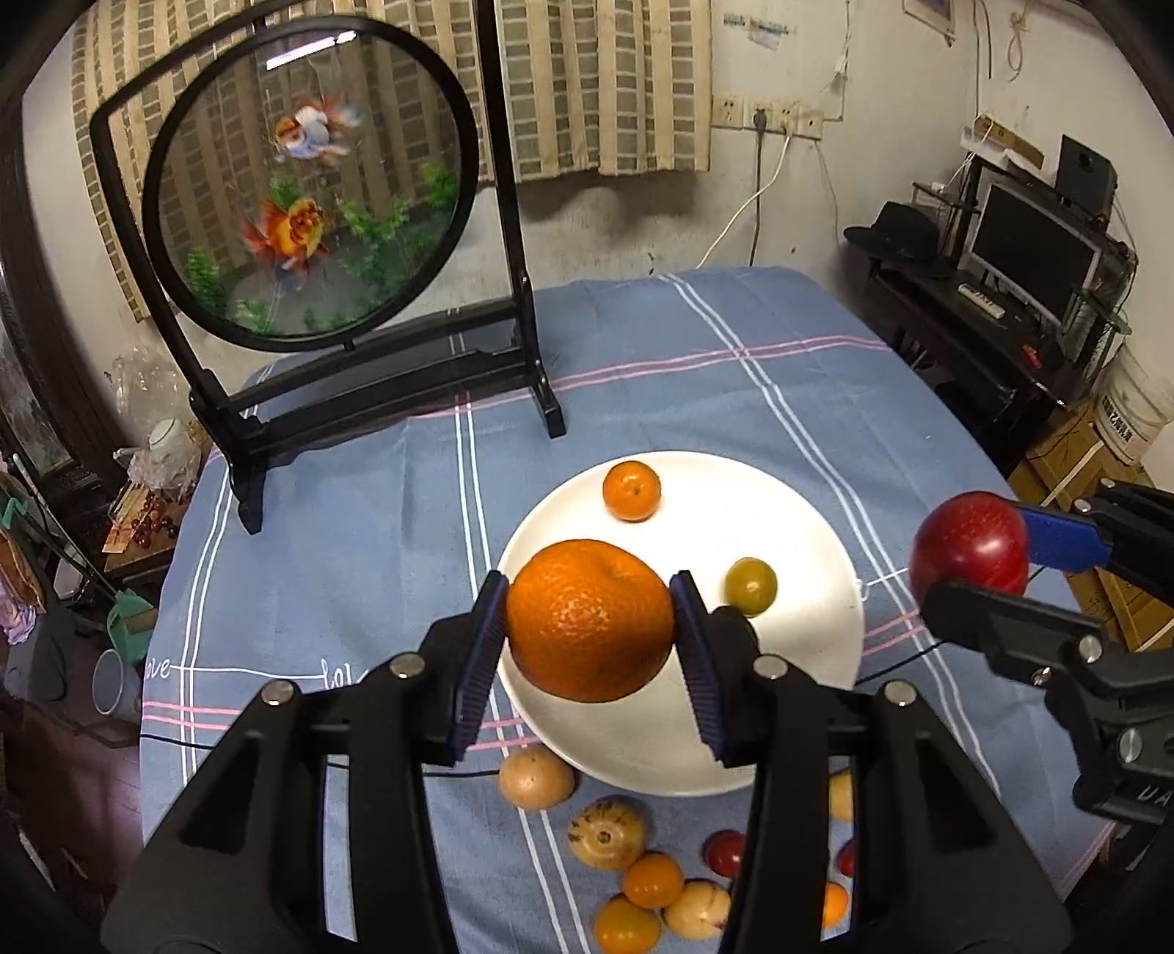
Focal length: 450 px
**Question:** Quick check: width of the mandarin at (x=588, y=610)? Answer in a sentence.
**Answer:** The true width of the mandarin at (x=588, y=610) is 41 millimetres.

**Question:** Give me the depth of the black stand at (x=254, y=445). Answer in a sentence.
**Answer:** The distance from the camera to the black stand at (x=254, y=445) comes out to 390 millimetres.

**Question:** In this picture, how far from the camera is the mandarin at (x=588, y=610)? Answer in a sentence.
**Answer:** The depth at the mandarin at (x=588, y=610) is 98 millimetres.

